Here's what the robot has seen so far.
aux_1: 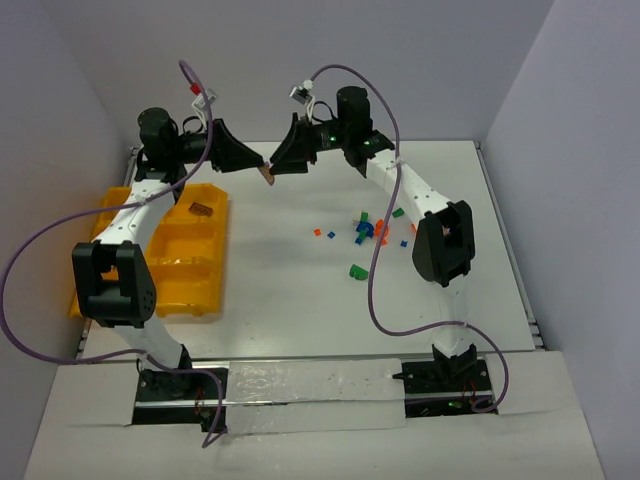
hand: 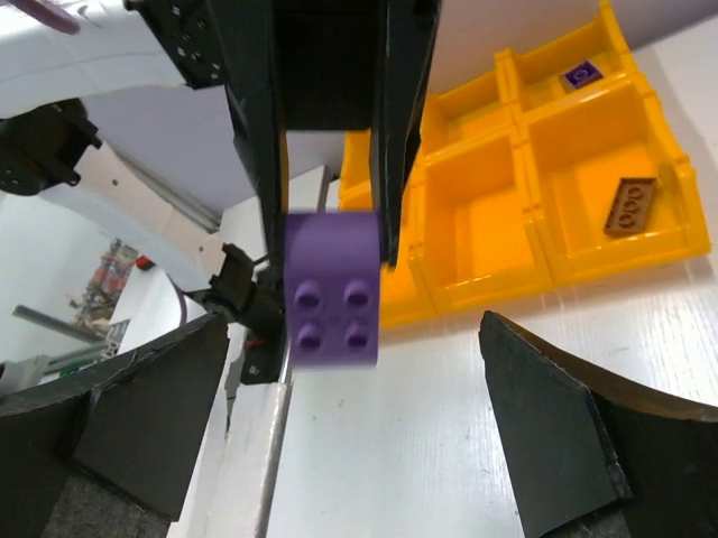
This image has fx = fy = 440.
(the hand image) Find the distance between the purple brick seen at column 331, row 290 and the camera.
0.142 m from the camera.
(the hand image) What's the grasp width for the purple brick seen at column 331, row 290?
Best guess: 0.030 m.
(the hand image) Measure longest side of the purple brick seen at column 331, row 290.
It's about 0.054 m long.
